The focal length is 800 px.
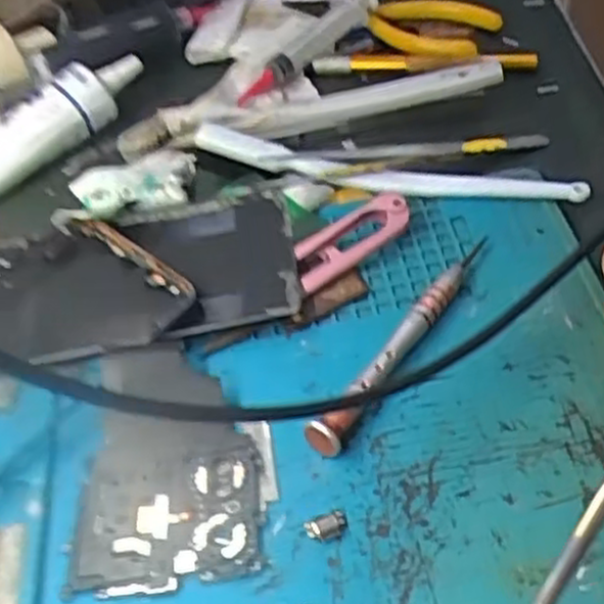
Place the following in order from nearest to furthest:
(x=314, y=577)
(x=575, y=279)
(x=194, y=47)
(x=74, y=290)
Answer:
(x=314, y=577), (x=575, y=279), (x=74, y=290), (x=194, y=47)

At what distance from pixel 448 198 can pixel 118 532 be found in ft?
0.62

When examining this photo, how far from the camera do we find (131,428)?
27.9 centimetres

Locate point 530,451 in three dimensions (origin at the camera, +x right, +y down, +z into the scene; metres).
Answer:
(0.076, 0.049, 0.256)

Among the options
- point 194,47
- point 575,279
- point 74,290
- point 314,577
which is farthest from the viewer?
point 194,47

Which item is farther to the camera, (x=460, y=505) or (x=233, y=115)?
(x=233, y=115)

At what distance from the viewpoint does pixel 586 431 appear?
25.6 centimetres

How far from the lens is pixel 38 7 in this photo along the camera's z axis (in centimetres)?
47.7

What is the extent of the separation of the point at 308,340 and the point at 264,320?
1.8cm

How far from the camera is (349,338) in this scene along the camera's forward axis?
0.30 m

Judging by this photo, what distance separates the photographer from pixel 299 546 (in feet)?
0.81

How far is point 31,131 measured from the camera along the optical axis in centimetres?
40.6

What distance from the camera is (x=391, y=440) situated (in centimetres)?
26.6

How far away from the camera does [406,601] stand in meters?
0.23

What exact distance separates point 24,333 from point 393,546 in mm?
169

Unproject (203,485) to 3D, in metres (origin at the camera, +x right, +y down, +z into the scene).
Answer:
(-0.032, 0.060, 0.264)

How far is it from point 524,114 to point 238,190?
146mm

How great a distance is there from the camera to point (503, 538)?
0.23m

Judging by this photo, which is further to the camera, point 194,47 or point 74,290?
point 194,47

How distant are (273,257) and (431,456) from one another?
109 mm

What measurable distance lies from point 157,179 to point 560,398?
209mm

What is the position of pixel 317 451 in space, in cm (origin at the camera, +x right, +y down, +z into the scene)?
(0.5, 5.0, 26.6)

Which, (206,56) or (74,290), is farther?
(206,56)
